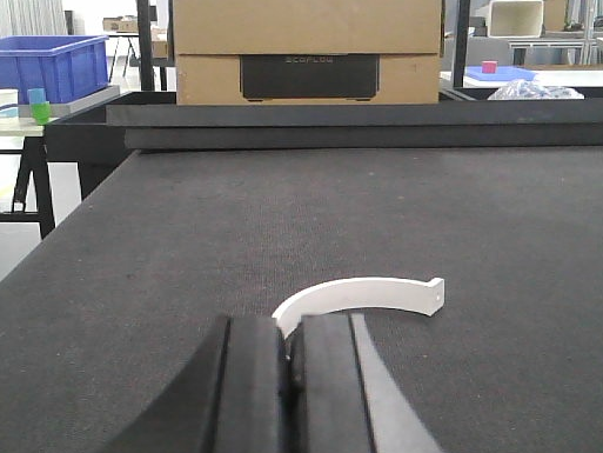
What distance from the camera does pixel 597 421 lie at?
14.51 inches

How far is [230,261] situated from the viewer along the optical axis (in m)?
0.58

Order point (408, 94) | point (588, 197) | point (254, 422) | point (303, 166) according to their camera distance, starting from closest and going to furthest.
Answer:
point (254, 422) → point (588, 197) → point (303, 166) → point (408, 94)

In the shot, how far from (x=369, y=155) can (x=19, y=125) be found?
89.9 cm

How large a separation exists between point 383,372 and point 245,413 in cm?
2.5

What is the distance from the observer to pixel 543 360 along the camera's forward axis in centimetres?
42.9

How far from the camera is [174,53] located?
3.616ft

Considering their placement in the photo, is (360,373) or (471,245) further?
(471,245)

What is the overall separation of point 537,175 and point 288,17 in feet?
1.56

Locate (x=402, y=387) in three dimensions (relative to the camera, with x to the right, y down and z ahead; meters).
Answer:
(0.067, 0.107, 0.398)

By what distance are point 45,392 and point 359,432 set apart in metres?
0.37

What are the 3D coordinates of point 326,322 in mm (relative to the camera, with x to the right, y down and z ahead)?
(4, 17, 104)

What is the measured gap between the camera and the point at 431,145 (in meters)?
1.03

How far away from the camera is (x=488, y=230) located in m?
0.67

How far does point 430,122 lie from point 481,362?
659mm

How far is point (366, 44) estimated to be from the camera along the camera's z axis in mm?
992

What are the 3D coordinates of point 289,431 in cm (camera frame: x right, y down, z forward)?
(-0.2, 2.8, 8.3)

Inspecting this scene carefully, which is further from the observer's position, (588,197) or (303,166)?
(303,166)

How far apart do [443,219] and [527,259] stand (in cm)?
12.5

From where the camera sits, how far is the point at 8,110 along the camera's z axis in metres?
1.41

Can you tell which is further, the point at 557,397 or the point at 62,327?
the point at 62,327

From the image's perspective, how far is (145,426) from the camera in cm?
8.3

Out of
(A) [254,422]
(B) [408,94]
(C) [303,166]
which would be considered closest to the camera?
(A) [254,422]
